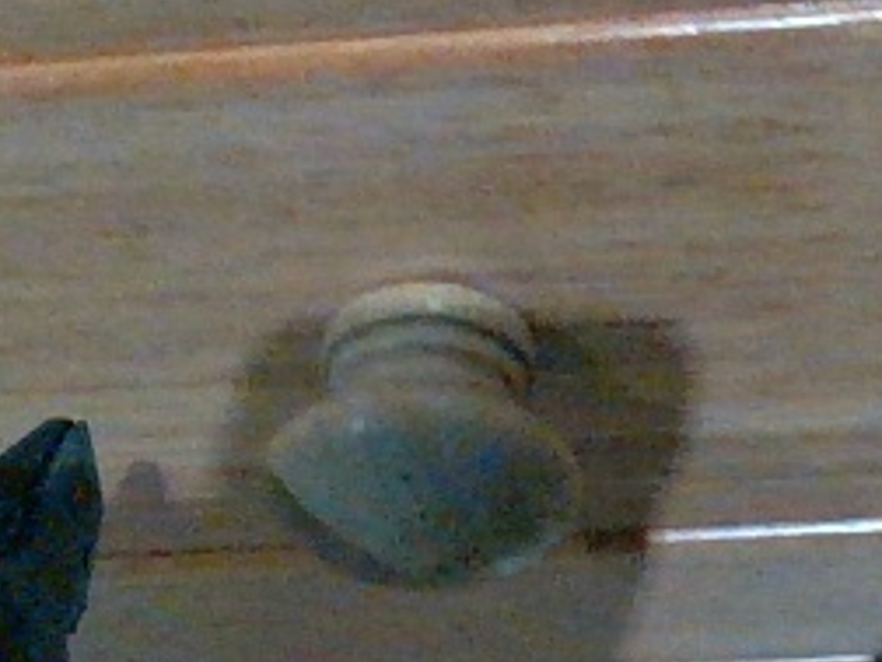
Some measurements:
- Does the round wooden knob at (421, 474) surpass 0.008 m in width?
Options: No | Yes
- Yes
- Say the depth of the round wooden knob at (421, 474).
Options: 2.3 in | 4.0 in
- 4.0 in
